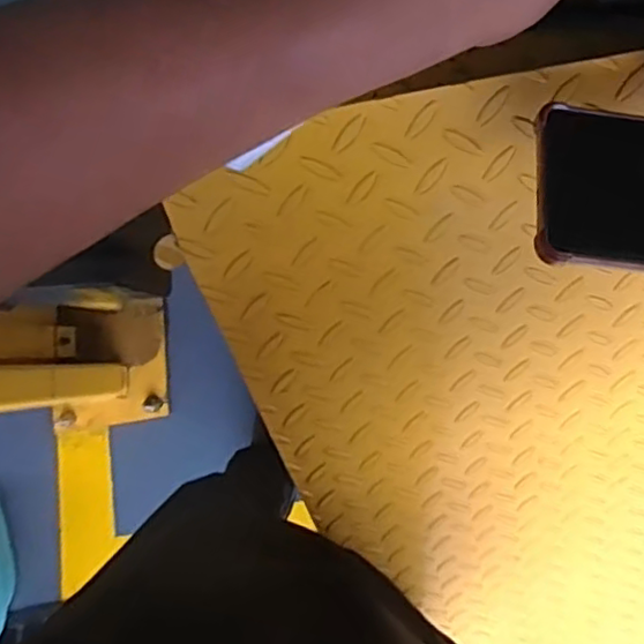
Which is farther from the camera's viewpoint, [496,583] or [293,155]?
[496,583]

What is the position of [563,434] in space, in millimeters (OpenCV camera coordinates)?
(206, 93, 590)

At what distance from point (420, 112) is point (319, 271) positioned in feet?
0.410

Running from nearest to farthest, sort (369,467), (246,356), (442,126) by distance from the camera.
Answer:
(442,126)
(246,356)
(369,467)

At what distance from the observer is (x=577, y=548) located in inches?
29.05

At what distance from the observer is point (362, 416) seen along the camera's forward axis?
1.848 feet

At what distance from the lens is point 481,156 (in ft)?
1.279

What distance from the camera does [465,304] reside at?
18.62 inches

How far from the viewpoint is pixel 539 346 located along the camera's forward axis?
0.507 m

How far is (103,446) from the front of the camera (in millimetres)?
1551

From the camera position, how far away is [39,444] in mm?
1792

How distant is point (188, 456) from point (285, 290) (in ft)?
3.556

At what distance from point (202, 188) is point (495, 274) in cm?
19.6

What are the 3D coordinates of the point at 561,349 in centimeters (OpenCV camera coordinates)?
(18.0, 2.0, 51.0)

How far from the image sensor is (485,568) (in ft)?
2.435

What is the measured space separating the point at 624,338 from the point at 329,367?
0.723 feet

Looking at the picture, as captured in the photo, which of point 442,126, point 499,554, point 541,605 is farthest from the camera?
point 541,605

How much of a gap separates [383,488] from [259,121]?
0.463m

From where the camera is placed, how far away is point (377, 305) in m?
0.474

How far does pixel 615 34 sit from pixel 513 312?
0.203m

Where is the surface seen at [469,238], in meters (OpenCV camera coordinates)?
(0.095, -0.053, 0.430)

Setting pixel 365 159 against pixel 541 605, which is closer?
pixel 365 159

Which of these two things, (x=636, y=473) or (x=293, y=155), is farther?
(x=636, y=473)
